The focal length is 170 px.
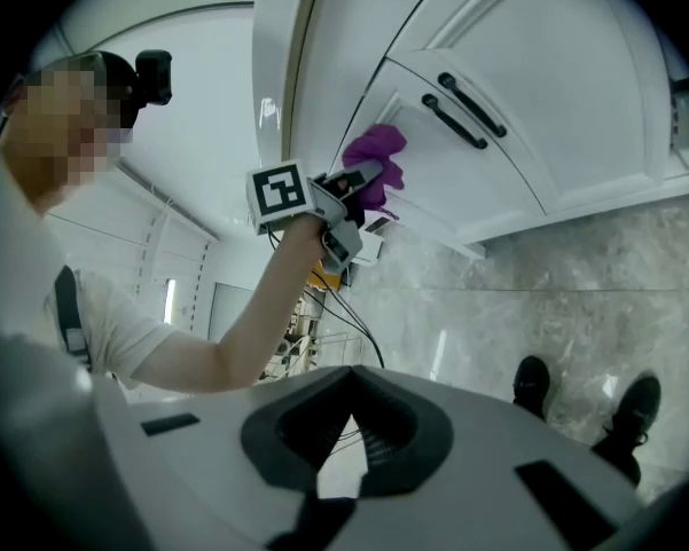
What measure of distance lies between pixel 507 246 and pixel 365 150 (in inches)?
25.04

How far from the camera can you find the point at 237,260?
3565 millimetres

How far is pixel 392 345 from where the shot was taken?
104.4 cm

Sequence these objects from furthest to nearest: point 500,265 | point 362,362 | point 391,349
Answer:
point 362,362, point 391,349, point 500,265

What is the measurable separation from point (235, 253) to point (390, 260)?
360.0 centimetres

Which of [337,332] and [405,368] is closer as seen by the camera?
[405,368]

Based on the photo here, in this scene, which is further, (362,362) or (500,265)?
(362,362)

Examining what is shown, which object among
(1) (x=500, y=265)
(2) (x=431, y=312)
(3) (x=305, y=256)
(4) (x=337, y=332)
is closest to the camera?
(3) (x=305, y=256)

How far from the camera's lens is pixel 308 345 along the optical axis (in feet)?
4.944

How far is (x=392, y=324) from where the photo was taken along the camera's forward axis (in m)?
1.103

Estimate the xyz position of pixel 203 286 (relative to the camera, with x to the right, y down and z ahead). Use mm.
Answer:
(-3357, 252, 3488)

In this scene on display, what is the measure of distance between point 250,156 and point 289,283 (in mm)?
1179

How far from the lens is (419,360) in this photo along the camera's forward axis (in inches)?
31.30

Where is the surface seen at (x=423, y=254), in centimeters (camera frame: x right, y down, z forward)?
(46.8, -12.4, 96.9)

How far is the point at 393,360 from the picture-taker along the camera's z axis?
0.989m

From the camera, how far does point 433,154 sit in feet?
0.795

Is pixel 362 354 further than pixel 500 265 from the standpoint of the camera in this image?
Yes

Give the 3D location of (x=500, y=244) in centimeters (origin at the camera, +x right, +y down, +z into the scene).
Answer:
(59.2, -12.3, 52.0)

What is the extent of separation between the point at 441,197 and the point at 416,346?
0.762 meters

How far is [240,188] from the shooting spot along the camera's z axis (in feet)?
4.359

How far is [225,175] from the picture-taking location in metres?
1.151

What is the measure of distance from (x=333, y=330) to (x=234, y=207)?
1852 mm

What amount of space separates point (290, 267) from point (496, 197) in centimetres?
42.5
